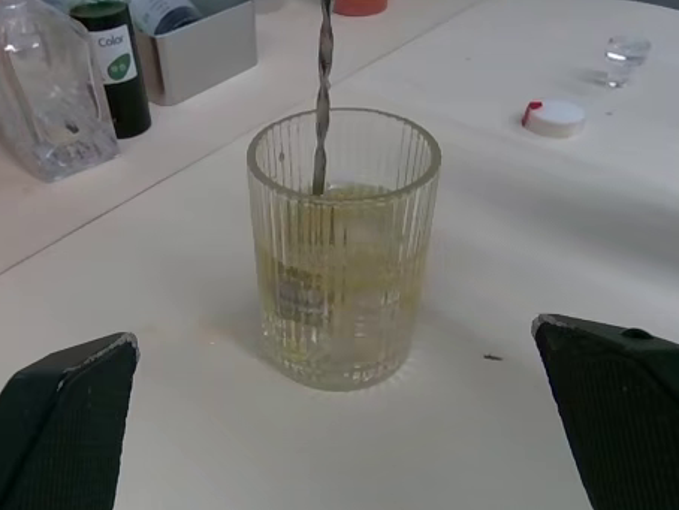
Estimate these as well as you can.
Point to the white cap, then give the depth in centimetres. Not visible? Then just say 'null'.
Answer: column 554, row 117, 39 centimetres
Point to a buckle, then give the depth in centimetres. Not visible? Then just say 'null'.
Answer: null
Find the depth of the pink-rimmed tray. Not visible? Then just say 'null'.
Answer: null
